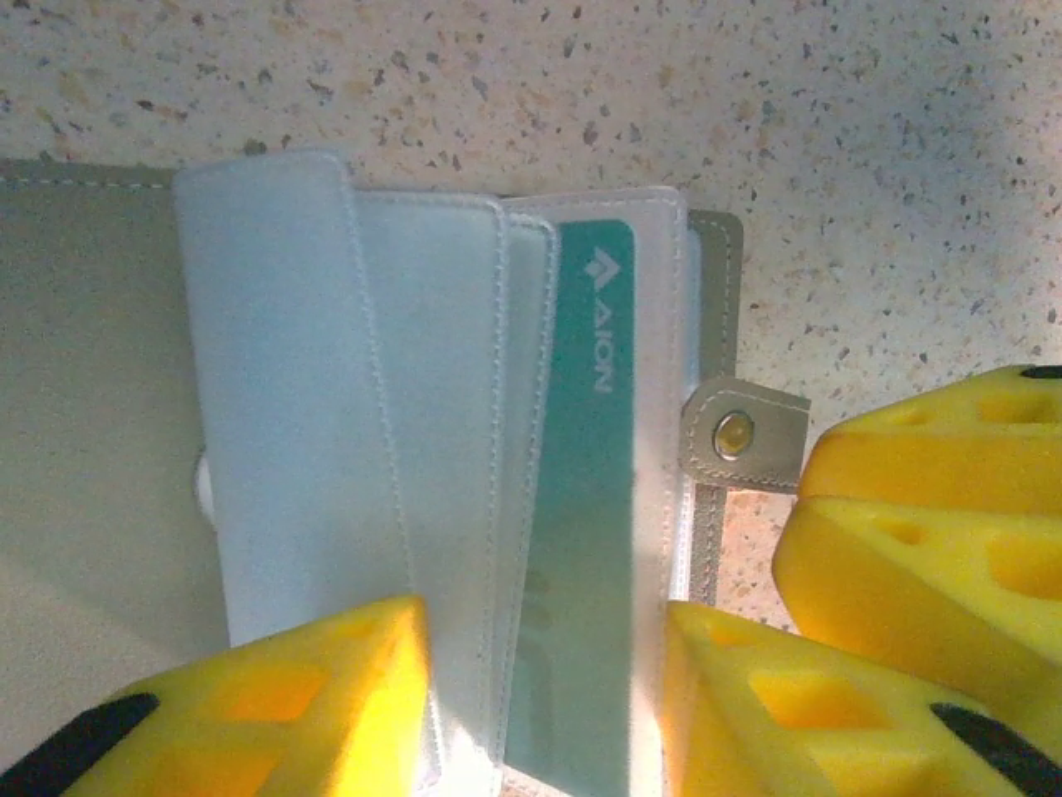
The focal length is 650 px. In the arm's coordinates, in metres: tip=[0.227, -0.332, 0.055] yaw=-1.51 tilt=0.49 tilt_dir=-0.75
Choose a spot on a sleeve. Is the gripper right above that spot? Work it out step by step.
Sleeve: pixel (661, 415)
Where the gripper would land: (506, 590)
Error right in the image ≈ 0.025 m
Error up in the image ≈ 0.029 m
Image right, in the arm's axes = (cos(yaw), sin(yaw)) = (cos(-1.51), sin(-1.51)) = (0.061, -0.998)
Image up, in the arm's axes = (-sin(yaw), cos(yaw)) = (0.998, 0.061)
Move = error right · image right + error up · image up = 0.025 · (0.061, -0.998) + 0.029 · (0.998, 0.061) = (0.030, -0.023) m
Goal = tip + move = (0.227, -0.332) + (0.030, -0.023) = (0.257, -0.355) m
Length of the move = √(0.030² + (-0.023)²) = 0.038 m
Lined up (within 0.02 m)? 0.038 ≥ 0.02, so no
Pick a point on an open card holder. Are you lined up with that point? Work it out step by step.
Open card holder: pixel (102, 415)
Where the gripper would land: (506, 590)
Error right in the image ≈ -0.062 m
Error up in the image ≈ 0.029 m
Image right, in the arm's axes = (cos(yaw), sin(yaw)) = (cos(-1.51), sin(-1.51)) = (0.061, -0.998)
Image up, in the arm's axes = (-sin(yaw), cos(yaw)) = (0.998, 0.061)
Move = error right · image right + error up · image up = -0.062 · (0.061, -0.998) + 0.029 · (0.998, 0.061) = (0.025, 0.064) m
Goal = tip + move = (0.227, -0.332) + (0.025, 0.064) = (0.252, -0.268) m
Length of the move = √(0.025² + 0.064²) = 0.069 m
Lined up (within 0.02 m)? 0.069 ≥ 0.02, so no
